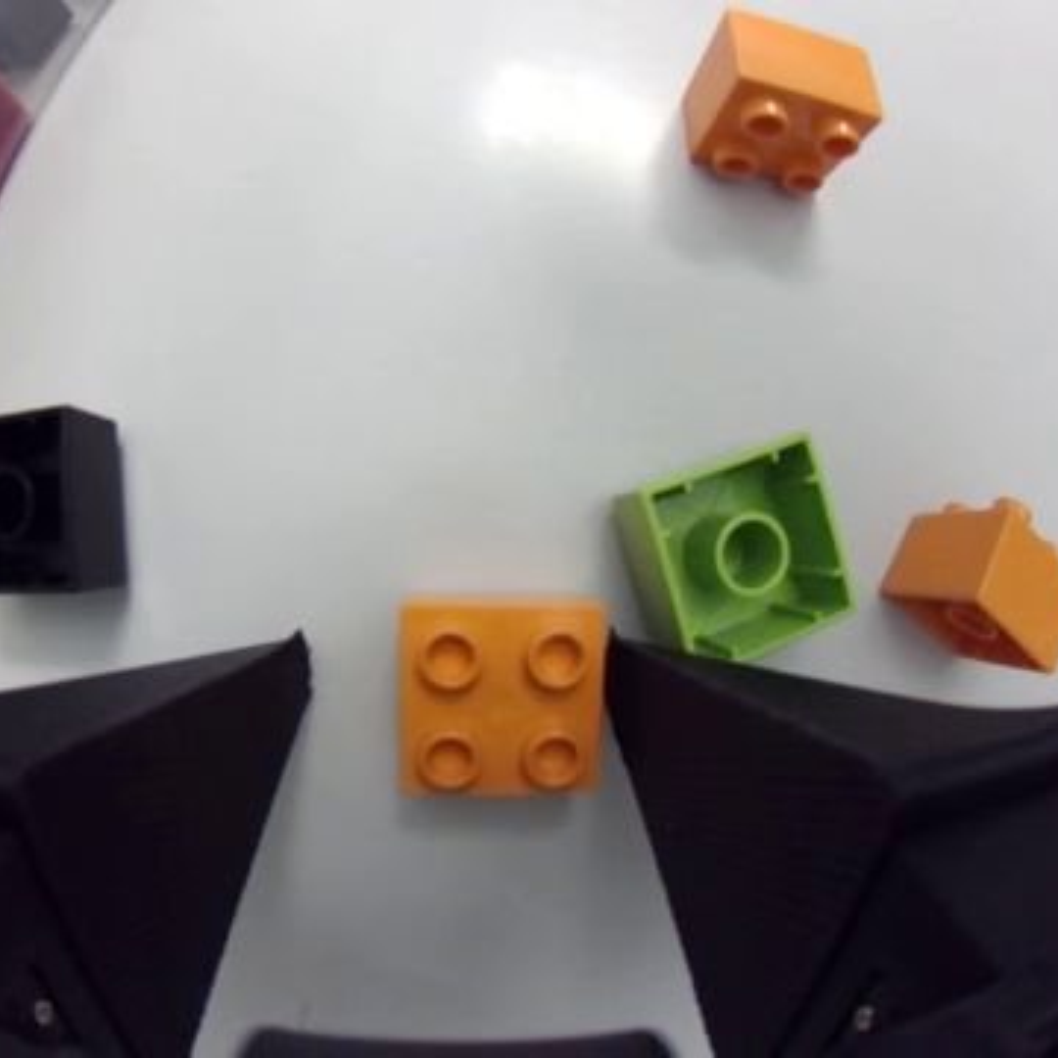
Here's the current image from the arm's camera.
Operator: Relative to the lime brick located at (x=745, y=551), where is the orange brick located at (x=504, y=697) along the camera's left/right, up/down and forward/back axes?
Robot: 4.2 cm to the left, then 2.1 cm down, then 0.8 cm back
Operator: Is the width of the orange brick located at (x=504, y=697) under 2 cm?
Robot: no
